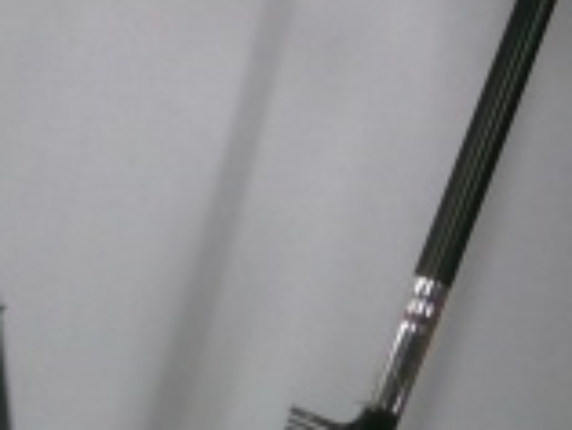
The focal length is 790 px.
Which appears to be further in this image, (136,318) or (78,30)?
(78,30)

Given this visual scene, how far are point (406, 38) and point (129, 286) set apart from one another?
91 millimetres

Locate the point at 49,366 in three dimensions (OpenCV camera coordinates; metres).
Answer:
(-0.051, 0.032, 0.164)

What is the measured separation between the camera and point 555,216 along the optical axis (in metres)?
0.188

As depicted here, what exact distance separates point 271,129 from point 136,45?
3.8 centimetres

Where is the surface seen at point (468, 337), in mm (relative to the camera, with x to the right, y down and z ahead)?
(40, 27, 177)

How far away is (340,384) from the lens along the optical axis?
17.0 centimetres

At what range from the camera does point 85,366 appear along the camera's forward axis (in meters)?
0.165

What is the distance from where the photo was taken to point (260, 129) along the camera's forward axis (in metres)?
0.187

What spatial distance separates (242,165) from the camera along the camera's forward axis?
18.4 cm

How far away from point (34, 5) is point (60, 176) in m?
0.045

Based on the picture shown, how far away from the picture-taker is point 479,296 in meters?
0.180

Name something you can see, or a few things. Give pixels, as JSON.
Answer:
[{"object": "slim black brow brush", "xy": [486, 180]}]

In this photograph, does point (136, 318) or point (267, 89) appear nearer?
point (136, 318)

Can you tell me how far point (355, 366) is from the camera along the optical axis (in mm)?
172

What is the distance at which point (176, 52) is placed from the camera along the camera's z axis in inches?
7.53

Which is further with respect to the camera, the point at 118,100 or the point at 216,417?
the point at 118,100

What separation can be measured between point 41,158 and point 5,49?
0.097 ft
